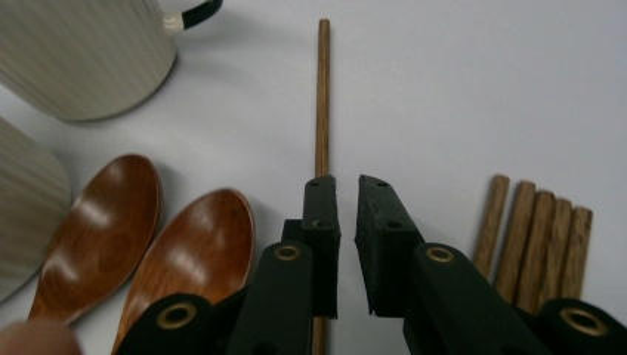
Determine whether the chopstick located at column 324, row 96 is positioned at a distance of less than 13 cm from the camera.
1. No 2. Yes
1
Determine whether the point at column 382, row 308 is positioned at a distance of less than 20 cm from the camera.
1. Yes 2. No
1
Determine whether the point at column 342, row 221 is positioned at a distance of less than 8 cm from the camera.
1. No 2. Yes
1
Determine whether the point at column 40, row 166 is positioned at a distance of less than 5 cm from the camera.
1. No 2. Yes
1
